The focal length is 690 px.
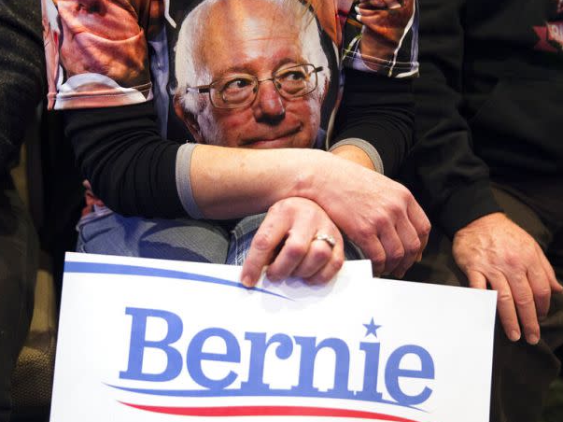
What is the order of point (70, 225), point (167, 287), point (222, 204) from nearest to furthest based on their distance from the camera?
point (167, 287) < point (222, 204) < point (70, 225)

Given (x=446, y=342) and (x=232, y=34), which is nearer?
(x=446, y=342)

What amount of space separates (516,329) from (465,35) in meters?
0.63

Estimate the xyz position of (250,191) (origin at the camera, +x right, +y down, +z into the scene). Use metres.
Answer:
(-0.04, -0.02, 0.88)

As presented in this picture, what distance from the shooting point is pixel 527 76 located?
133 cm

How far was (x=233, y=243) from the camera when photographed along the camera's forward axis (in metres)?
0.93

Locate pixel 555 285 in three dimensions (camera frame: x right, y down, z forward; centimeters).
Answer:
(40, 11, 104)

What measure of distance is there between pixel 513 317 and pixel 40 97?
0.77 m

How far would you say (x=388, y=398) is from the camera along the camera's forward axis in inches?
30.4

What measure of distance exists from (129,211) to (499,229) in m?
0.57

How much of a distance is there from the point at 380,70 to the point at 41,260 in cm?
69

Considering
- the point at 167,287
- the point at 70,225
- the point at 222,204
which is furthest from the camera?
the point at 70,225

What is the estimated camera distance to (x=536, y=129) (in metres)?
1.29

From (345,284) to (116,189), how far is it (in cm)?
33

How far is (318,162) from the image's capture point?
869mm

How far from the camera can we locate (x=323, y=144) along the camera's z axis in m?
1.04

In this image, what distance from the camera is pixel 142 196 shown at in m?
0.89

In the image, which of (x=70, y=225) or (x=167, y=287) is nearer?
(x=167, y=287)

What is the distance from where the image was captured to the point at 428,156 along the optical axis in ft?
3.94

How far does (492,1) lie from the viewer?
1300mm

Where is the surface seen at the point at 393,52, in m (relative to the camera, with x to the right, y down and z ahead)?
(0.17, -0.24, 1.04)

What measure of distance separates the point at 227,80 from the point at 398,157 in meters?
0.29
